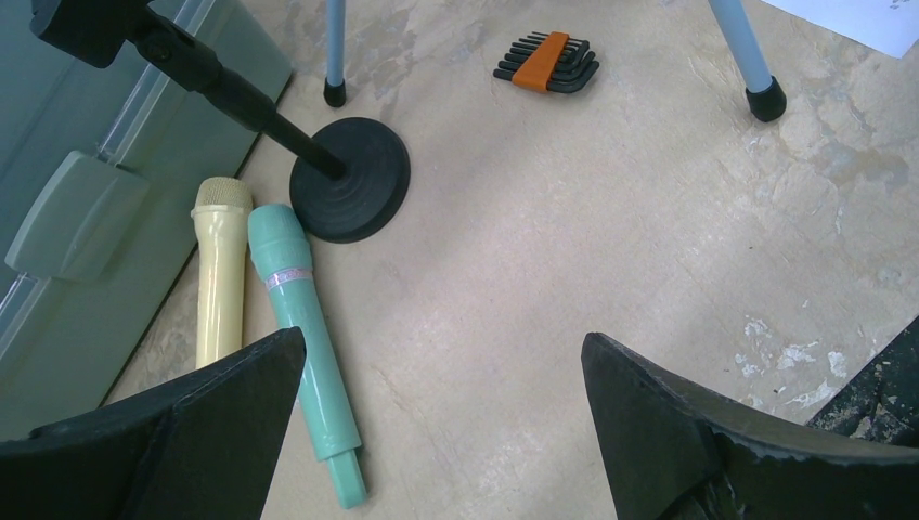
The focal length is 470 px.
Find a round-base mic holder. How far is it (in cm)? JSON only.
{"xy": [346, 206], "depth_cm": 37.6}
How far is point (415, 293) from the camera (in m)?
0.358
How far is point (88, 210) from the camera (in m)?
0.325
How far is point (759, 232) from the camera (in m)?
0.293
